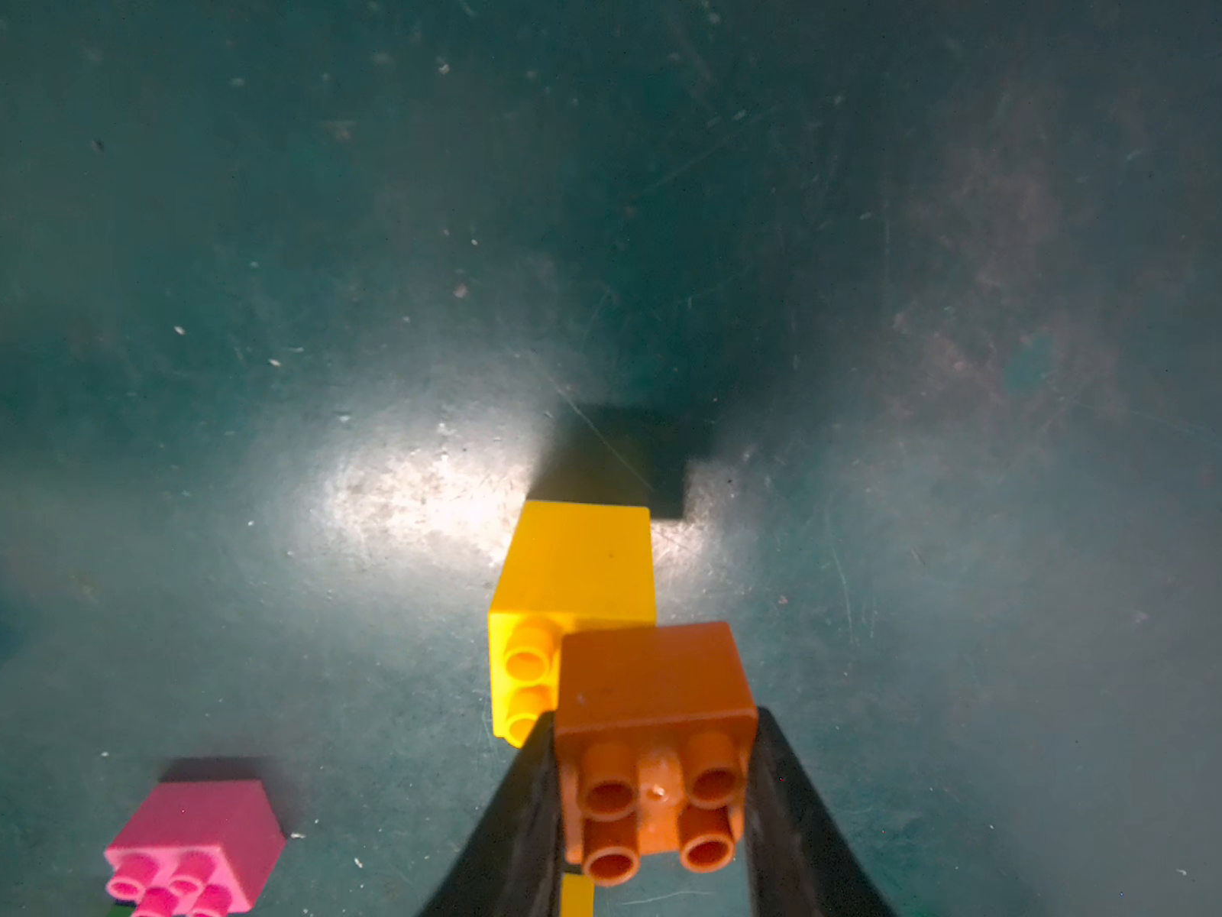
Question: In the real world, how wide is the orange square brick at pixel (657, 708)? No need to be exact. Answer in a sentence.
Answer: The breadth of the orange square brick at pixel (657, 708) is about 0.03 m.

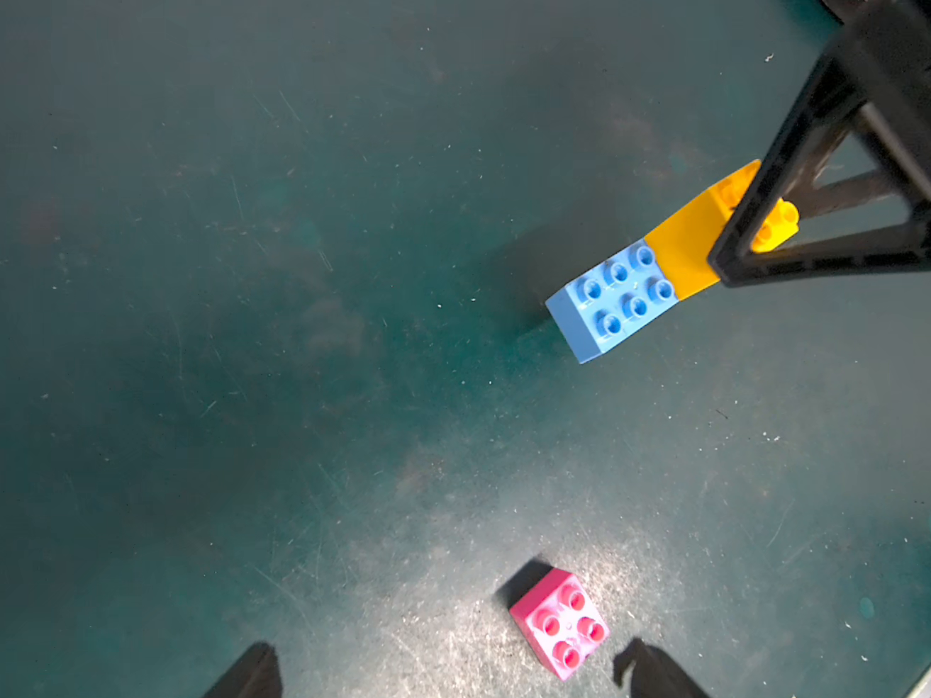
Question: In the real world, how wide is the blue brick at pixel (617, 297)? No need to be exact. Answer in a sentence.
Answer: The breadth of the blue brick at pixel (617, 297) is about 0.03 m.

